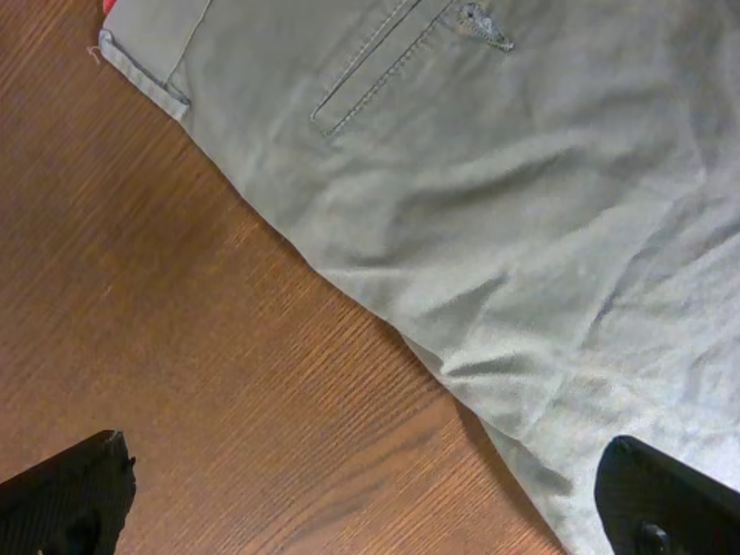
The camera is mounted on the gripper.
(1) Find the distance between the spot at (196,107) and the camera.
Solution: approximately 0.232 metres
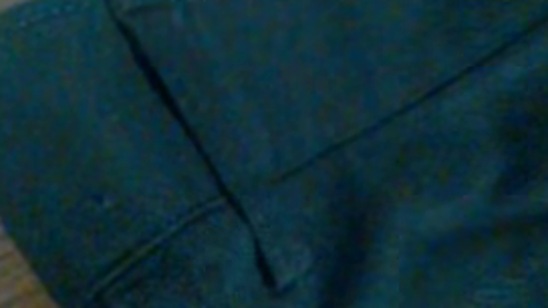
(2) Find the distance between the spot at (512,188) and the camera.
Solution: approximately 0.173 metres
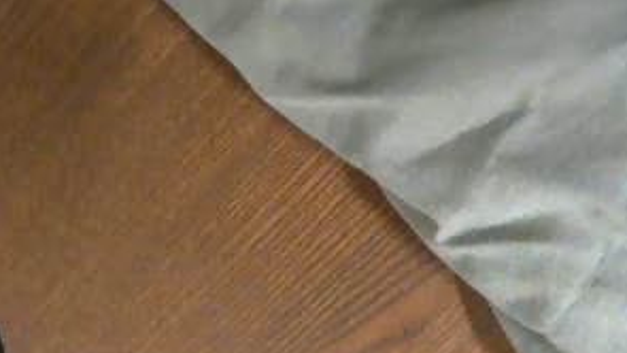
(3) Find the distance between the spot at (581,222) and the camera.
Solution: approximately 0.215 metres
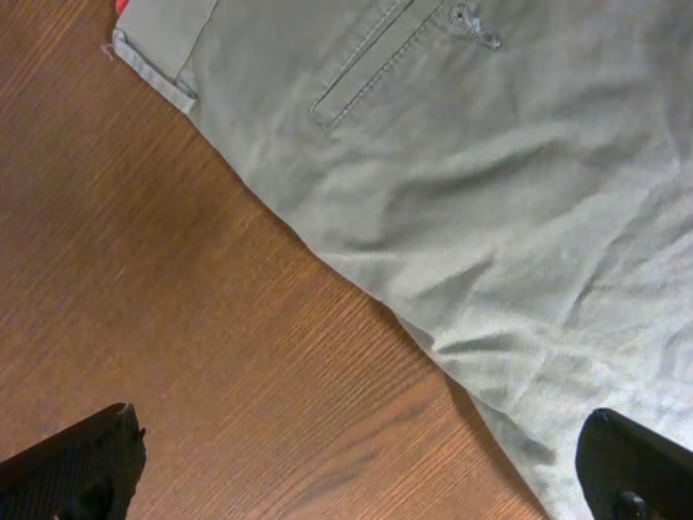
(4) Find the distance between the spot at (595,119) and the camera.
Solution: approximately 0.200 metres
